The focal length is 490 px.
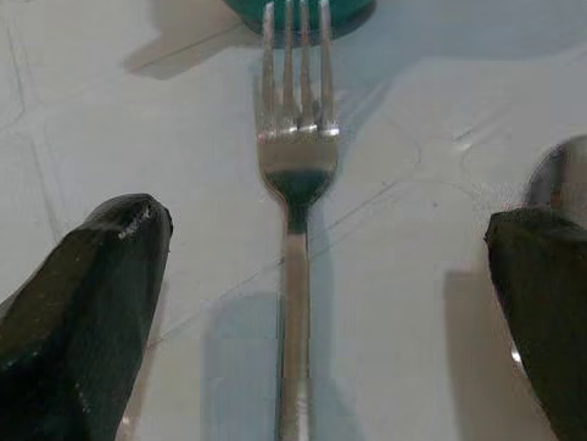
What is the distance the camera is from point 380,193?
0.452 feet

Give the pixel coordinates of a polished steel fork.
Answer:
(296, 204)

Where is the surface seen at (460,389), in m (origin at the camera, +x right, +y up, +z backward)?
(0.034, -0.034, -0.102)

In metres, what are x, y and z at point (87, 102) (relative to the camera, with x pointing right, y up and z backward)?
(-0.075, 0.043, -0.174)

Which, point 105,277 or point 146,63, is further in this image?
point 146,63

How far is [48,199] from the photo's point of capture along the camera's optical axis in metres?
0.14

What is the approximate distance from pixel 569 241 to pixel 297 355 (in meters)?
0.06

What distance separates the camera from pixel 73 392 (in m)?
0.06

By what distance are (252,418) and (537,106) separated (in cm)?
12.9

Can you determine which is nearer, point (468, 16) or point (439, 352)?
point (439, 352)

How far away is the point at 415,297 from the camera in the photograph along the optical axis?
11.6 cm

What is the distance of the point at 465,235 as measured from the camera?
12.6 centimetres

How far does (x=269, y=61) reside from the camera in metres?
0.17

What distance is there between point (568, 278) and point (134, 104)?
0.15 m

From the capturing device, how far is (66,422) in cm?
6.3

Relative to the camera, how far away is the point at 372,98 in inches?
6.50

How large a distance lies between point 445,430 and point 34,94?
17.4cm
